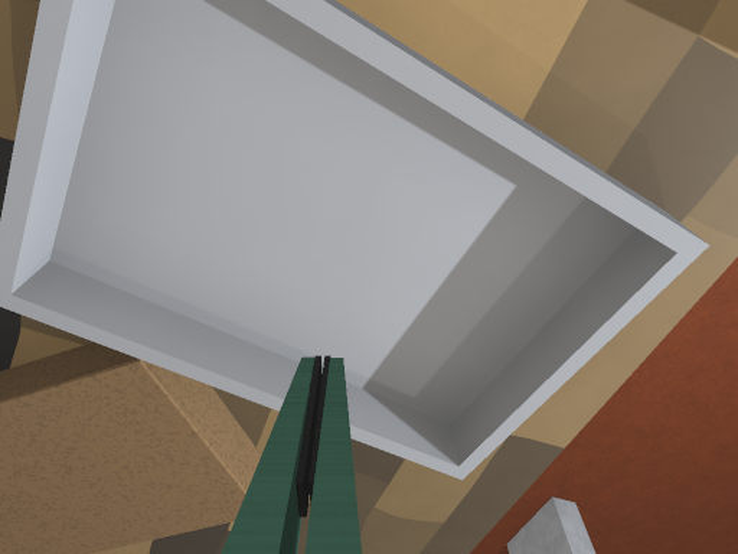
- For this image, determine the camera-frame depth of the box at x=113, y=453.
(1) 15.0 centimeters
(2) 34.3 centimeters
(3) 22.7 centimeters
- (3)
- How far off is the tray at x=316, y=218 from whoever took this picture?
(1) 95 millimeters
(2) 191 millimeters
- (2)
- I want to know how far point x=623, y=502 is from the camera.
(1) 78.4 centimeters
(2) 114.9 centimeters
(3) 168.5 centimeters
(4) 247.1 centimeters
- (3)
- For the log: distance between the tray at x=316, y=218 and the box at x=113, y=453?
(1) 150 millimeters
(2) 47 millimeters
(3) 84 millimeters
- (1)
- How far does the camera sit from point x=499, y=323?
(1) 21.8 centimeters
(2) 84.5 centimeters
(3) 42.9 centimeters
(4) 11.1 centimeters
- (1)
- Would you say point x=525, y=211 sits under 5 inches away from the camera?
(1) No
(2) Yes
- (1)
